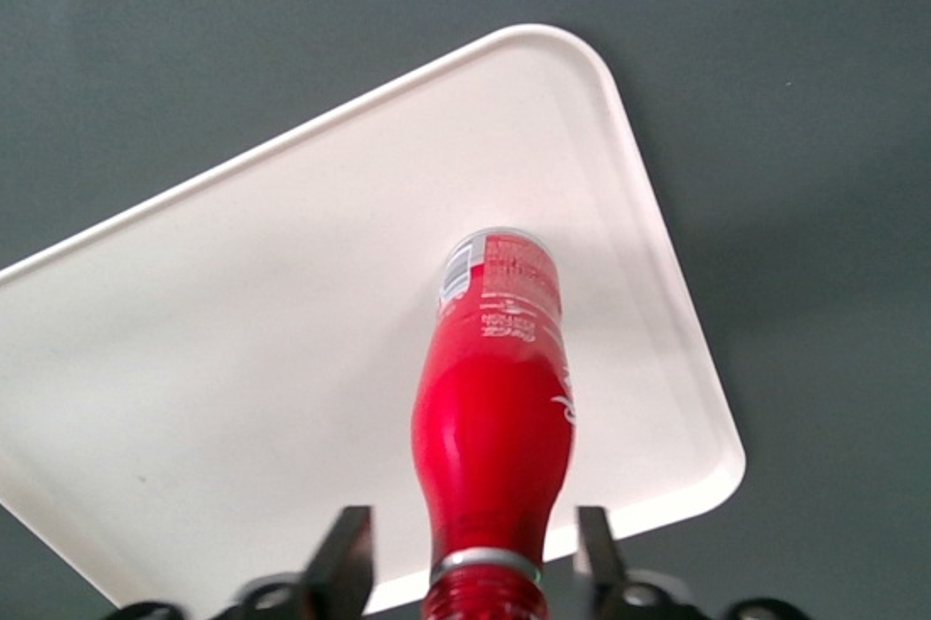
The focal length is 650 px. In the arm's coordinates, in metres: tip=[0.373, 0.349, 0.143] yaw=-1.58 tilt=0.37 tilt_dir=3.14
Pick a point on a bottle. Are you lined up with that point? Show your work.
Bottle: at (492, 416)
Where the gripper would land: (465, 538)
Gap right in the image ≈ 0.008 m
Gap up in the image ≈ 0.025 m
Image right, in the arm's axes = (cos(yaw), sin(yaw)) = (cos(-1.58), sin(-1.58)) = (-0.009, -1.000)
Image up, in the arm's axes = (-sin(yaw), cos(yaw)) = (1.000, -0.009)
Move = gap right * image right + gap up * image up = 0.008 * (-0.009, -1.000) + 0.025 * (1.000, -0.009) = (0.025, -0.008) m
Goal = tip + move = (0.373, 0.349) + (0.025, -0.008) = (0.398, 0.341) m
Distance to move = sqrt(0.025^2 + (-0.008)^2) = 0.026 m
Lined up (within 0.02 m)? 0.026 >= 0.02, so no
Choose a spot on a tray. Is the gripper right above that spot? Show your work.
Tray: at (188, 377)
Where the gripper would land: (465, 538)
Gap right in the image ≈ -0.145 m
Gap up in the image ≈ -0.052 m, ignoring height (the point only appears above the landing spot because of the viewpoint)
Image right, in the arm's axes = (cos(yaw), sin(yaw)) = (cos(-1.58), sin(-1.58)) = (-0.009, -1.000)
Image up, in the arm's axes = (-sin(yaw), cos(yaw)) = (1.000, -0.009)
Move = gap right * image right + gap up * image up = -0.145 * (-0.009, -1.000) + (-0.052) * (1.000, -0.009) = (-0.051, 0.145) m
Goal = tip + move = (0.373, 0.349) + (-0.051, 0.145) = (0.322, 0.494) m
Distance to move = sqrt((-0.051)^2 + 0.145^2) = 0.154 m
Lined up (within 0.02 m)? 0.154 >= 0.02, so no
